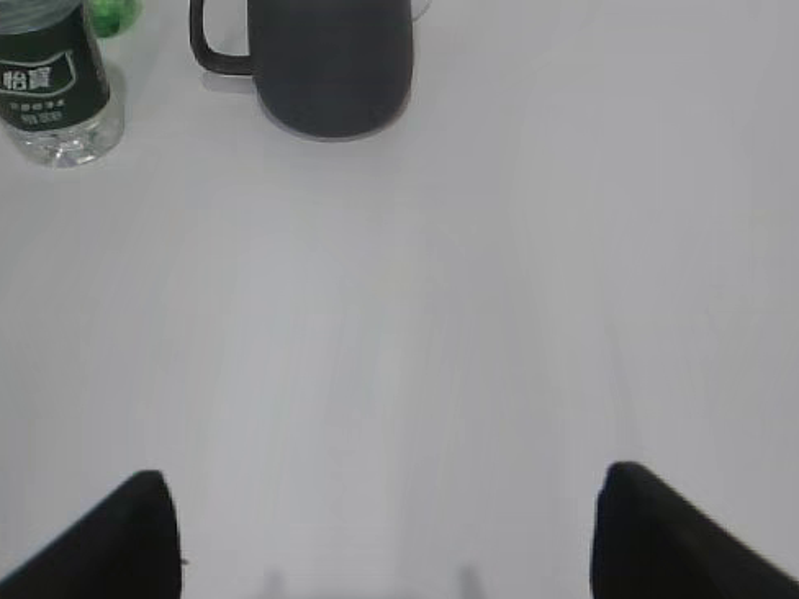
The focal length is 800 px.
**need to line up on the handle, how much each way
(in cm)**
8.8 cm to the left; 4.1 cm up.

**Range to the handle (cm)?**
Around 44.2 cm.

